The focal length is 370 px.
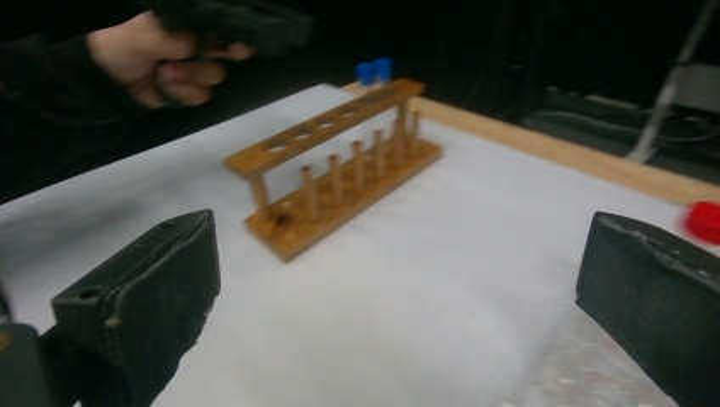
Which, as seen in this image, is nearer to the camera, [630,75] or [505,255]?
[505,255]

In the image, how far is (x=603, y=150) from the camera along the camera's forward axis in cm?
158.0

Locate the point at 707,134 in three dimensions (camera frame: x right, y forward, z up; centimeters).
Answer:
(150.3, 158.6, 29.5)

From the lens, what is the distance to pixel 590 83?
1.928 m

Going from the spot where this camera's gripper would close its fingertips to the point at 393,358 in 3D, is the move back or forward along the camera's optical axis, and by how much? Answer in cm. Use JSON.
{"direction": "forward", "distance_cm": 14.1}

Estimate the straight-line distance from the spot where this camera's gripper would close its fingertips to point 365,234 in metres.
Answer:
0.244

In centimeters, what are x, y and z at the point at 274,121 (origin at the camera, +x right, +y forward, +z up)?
(-13.2, 57.1, 12.7)

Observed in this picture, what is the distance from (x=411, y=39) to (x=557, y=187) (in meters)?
1.337

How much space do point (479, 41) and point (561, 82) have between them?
2.731 ft

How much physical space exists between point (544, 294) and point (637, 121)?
1.943m

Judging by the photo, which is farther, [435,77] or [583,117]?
[583,117]

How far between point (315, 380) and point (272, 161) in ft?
0.566

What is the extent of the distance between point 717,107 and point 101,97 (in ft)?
5.972

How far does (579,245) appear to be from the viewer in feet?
1.072

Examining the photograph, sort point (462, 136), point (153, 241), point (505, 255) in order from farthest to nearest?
1. point (462, 136)
2. point (505, 255)
3. point (153, 241)

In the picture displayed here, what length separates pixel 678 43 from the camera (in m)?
1.655

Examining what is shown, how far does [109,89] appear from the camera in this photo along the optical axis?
0.325 metres

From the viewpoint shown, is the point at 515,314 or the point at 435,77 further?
the point at 435,77

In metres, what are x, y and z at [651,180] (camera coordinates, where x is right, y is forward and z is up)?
(0.340, 0.426, 0.026)

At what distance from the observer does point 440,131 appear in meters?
0.511

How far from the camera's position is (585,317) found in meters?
0.268

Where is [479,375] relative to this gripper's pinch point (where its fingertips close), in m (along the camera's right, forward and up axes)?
(0.070, 0.128, -0.106)

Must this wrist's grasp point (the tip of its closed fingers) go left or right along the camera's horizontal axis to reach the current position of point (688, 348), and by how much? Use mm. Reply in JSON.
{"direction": "right", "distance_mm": 49}

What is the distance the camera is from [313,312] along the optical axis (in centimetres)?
28.7

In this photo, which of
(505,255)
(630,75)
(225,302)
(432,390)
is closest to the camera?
(432,390)

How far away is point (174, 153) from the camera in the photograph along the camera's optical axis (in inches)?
19.96

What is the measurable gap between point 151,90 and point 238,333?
231 millimetres
